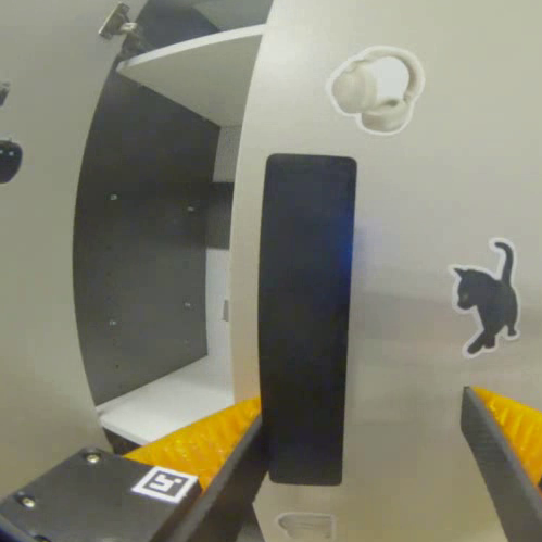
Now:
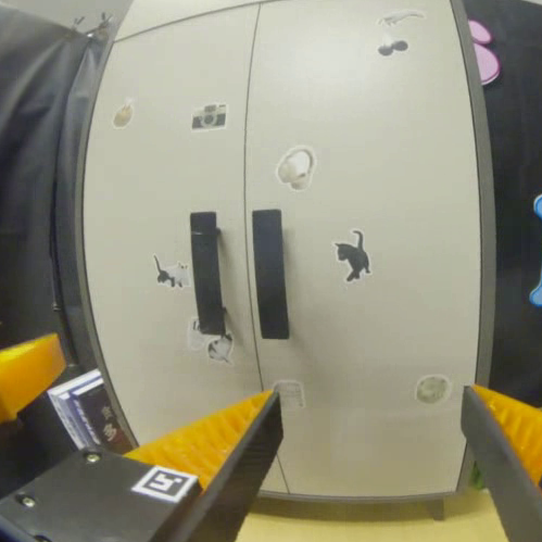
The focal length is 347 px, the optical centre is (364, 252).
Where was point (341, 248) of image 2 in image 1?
[455, 273]
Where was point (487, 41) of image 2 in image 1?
out of view
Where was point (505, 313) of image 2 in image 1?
out of view
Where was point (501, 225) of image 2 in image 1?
out of view
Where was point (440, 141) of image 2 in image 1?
out of view
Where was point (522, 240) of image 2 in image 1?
out of view
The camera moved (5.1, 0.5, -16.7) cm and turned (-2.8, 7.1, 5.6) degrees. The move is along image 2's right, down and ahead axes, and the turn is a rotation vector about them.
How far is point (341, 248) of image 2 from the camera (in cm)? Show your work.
In image 1: (455, 273)
Lens distortion: small
Without the rotation = (455, 273) rotated by (2.8, -7.1, -5.6) degrees = (411, 249)
Parallax in x = 411 - 341 = 70 px
Pixels from centre = 411 - 364 = 47 px
Depth = (focal length · move right - pixels from centre · move ahead) / parallax = (347 · 5.1 - 47 · (-16.7)) / 70 = (1769.7 - (-784.9)) / 70 = 2554.6 / 70 = 36.5 cm
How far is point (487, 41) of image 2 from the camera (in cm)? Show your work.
In image 1: out of view, so can't triangulate
Estimated depth ≈ 66.6 cm
